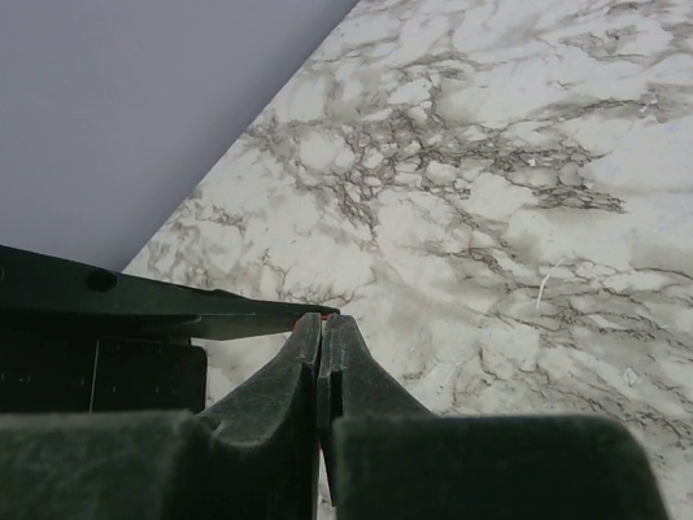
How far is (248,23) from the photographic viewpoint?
730 millimetres

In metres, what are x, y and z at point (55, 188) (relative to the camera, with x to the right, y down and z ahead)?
(-0.377, -0.092, 0.659)

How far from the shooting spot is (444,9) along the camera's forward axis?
626 millimetres

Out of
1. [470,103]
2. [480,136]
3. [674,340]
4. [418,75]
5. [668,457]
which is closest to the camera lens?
[668,457]

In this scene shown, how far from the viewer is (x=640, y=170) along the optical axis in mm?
350

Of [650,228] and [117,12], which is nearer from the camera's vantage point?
[650,228]

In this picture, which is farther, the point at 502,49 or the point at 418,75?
the point at 418,75

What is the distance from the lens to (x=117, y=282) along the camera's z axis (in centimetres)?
17.4

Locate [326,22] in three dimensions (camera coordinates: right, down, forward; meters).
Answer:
(-0.032, -0.372, 0.798)

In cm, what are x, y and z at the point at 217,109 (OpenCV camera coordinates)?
(-18.8, -22.0, 74.5)

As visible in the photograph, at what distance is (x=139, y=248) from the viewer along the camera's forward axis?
29.43 inches

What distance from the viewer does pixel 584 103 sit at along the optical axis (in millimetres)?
414

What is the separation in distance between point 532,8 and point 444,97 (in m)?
0.133

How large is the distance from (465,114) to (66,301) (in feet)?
1.348

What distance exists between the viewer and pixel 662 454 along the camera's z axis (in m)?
0.253

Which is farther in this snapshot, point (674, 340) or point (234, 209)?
point (234, 209)

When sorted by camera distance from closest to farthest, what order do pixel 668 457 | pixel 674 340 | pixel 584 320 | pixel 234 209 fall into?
pixel 668 457 < pixel 674 340 < pixel 584 320 < pixel 234 209

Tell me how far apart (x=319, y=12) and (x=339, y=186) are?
0.394m

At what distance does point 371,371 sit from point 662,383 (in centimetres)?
24.3

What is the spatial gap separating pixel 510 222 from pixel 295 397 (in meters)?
0.334

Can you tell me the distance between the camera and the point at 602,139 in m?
0.383

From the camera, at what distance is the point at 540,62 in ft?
1.543

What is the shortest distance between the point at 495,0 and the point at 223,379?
0.503 metres
